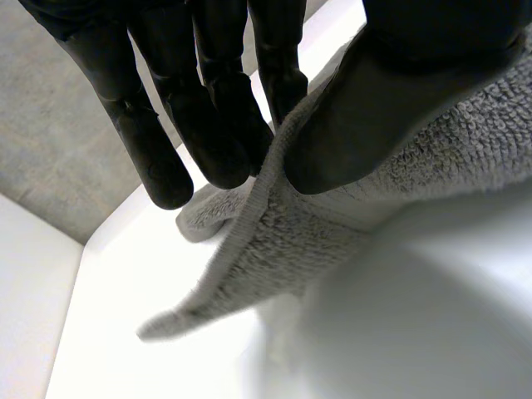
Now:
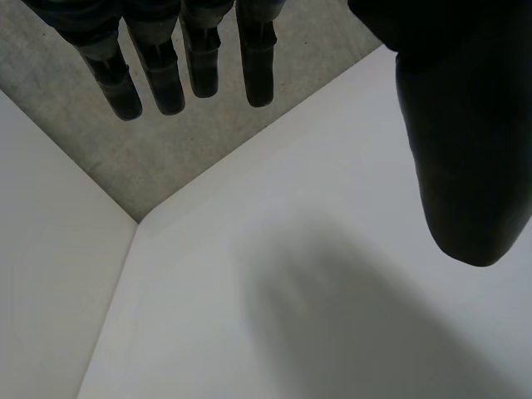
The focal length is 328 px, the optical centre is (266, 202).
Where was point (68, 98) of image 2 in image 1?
out of view
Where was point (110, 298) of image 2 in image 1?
[63, 322]
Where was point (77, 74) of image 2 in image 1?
out of view
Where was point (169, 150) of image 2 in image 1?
[103, 164]
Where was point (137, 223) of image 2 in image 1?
[83, 245]
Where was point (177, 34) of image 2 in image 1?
hidden
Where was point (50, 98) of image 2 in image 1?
out of view
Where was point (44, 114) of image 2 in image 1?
out of view
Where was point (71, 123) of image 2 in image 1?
out of view
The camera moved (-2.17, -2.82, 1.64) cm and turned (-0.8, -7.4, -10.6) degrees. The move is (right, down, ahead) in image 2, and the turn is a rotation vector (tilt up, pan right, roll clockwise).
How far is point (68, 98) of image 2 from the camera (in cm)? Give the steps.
In image 1: out of view, so can't triangulate
Depth by eye ≈ 57.6 cm
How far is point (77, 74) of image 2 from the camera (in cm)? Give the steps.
In image 1: out of view, so can't triangulate
Depth by eye ≈ 56.4 cm
